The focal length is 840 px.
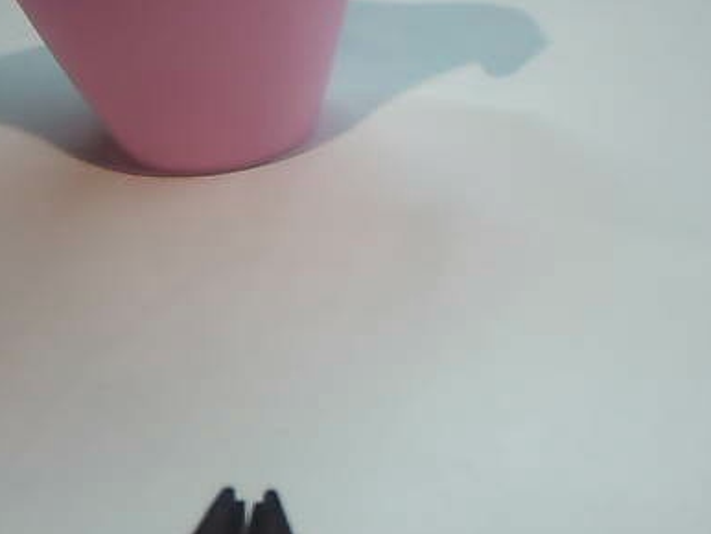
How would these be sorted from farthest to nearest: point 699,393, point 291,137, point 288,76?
1. point 291,137
2. point 288,76
3. point 699,393

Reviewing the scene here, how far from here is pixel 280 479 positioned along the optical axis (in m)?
0.22

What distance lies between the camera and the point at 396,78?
0.36 metres

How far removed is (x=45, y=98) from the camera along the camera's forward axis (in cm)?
36.2

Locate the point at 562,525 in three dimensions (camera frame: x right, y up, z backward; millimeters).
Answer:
(49, -60, -205)

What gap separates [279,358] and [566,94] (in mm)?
173

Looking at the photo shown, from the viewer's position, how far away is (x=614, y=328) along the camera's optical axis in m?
0.25

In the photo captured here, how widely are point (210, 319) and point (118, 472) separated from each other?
0.182ft

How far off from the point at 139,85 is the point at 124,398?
0.328 ft

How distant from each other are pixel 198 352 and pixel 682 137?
0.20 metres

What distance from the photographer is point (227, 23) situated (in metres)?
0.25

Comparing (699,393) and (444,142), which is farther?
(444,142)

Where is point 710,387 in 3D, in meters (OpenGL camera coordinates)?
(0.095, -0.032, -0.232)

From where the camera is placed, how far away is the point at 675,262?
26.6cm

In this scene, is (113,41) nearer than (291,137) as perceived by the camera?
Yes

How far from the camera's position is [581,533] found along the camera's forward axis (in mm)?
204

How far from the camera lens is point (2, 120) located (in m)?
0.35

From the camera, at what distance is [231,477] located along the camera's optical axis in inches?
8.61

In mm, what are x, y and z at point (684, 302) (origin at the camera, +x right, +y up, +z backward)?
(97, -10, -254)

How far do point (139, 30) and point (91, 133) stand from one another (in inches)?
4.21

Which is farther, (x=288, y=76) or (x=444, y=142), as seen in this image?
(x=444, y=142)

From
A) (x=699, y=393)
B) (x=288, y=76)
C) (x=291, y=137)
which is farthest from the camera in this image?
(x=291, y=137)

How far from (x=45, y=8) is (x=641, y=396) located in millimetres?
204
